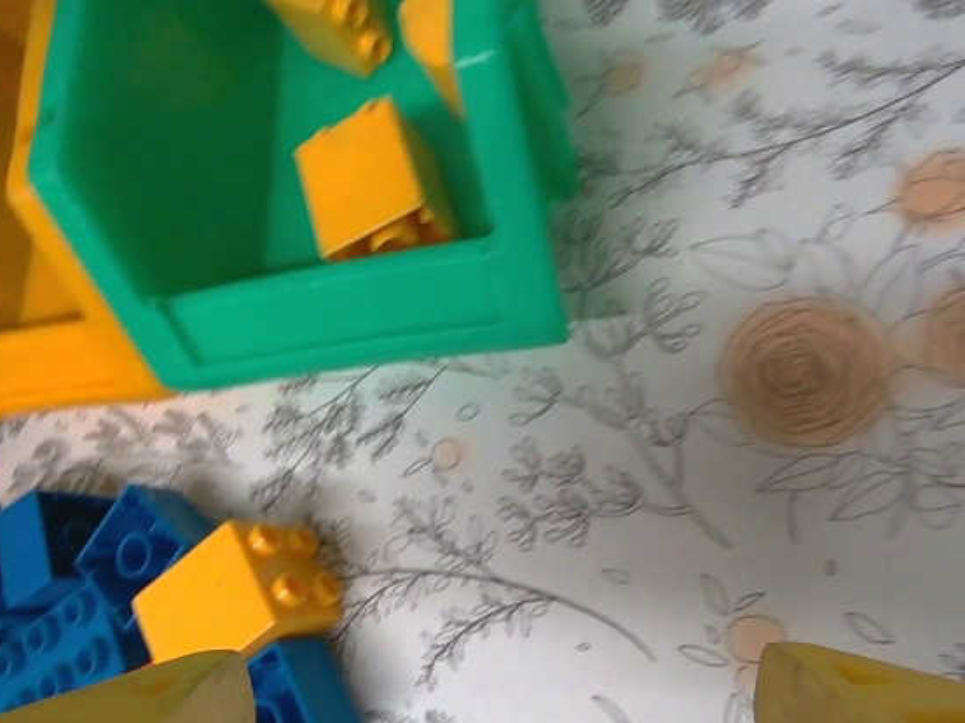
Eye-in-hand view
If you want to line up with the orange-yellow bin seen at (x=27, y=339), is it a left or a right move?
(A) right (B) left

(B)

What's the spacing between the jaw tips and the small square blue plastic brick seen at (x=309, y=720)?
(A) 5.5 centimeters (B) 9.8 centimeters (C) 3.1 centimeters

(B)

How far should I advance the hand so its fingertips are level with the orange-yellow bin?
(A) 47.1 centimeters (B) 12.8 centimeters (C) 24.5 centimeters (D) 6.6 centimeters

(B)

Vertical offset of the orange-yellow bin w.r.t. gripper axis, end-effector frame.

up: 0.7 centimeters

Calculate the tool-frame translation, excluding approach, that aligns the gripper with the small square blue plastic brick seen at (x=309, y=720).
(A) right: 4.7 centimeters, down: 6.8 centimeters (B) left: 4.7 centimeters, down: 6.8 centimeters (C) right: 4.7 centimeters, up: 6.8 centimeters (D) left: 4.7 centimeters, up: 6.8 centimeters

(B)

